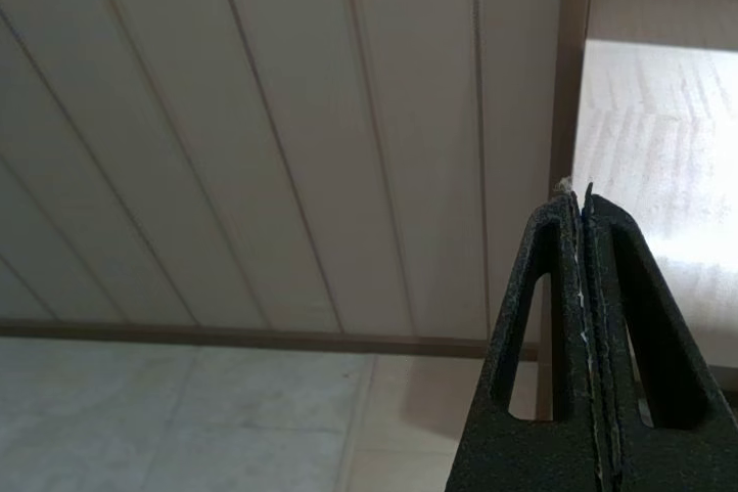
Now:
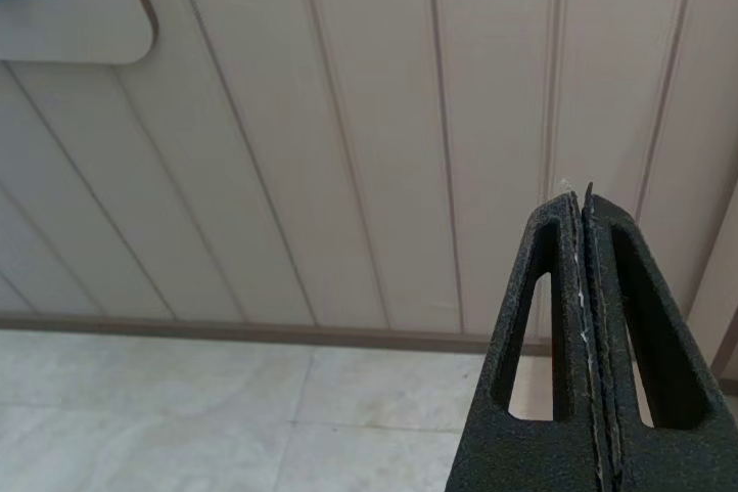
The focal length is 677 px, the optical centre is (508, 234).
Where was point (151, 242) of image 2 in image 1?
[14, 243]
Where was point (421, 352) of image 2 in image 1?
[302, 351]
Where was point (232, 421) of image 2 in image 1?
[106, 422]
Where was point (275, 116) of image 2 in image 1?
[104, 114]
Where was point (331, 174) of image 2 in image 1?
[174, 173]
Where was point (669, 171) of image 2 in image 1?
[502, 168]
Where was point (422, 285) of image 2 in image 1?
[290, 284]
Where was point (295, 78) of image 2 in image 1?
[115, 76]
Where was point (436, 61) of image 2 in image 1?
[248, 59]
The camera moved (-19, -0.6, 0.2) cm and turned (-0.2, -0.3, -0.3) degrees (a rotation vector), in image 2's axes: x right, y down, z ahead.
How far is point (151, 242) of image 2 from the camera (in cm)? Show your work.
In image 1: (14, 243)
Lens distortion: small
Corrected for the turn = (14, 243) rotated by (0.2, 0.3, 0.3) degrees = (19, 238)
Shift in x = 19 - 151 = -132 px
Pixels from centre = 19 - 508 = -489 px
Depth = (focal length * move right - pixels from centre * move ahead) / shift = (677 * (-19) - (-489) * 0.2) / (-132) = (-12863 - (-97.8)) / (-132) = -12765.2 / (-132) = 96.7 cm
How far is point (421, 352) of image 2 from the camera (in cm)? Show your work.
In image 1: (302, 351)
Lens distortion: small
Corrected for the turn = (302, 351) rotated by (0.2, 0.3, 0.3) degrees = (305, 347)
Shift in x = 305 - 421 = -116 px
Pixels from centre = 305 - 508 = -203 px
Depth = (focal length * move right - pixels from centre * move ahead) / shift = (677 * (-19) - (-203) * 0.2) / (-116) = (-12863 - (-40.6)) / (-116) = -12822.4 / (-116) = 110.5 cm
